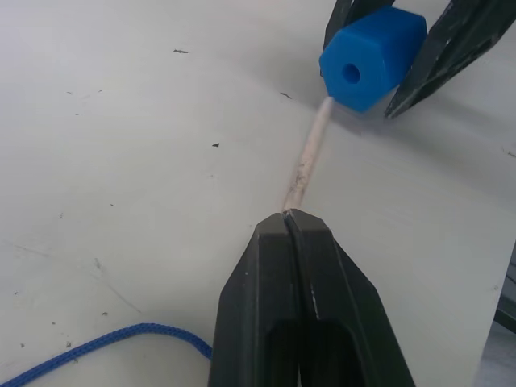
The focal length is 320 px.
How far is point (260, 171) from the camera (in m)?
0.12
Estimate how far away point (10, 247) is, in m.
0.10
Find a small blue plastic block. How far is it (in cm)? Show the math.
Location: (369, 56)
Opposite edges: (341, 29), (404, 77)
Size in the image = √((404 - 341)² + (77 - 29)²) = 79 px
True size ≈ 3.0 cm
Depth = focal length · true size / size in the image = 320 · 3.0 / 79 = 12.2 cm
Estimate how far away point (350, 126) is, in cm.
14.1
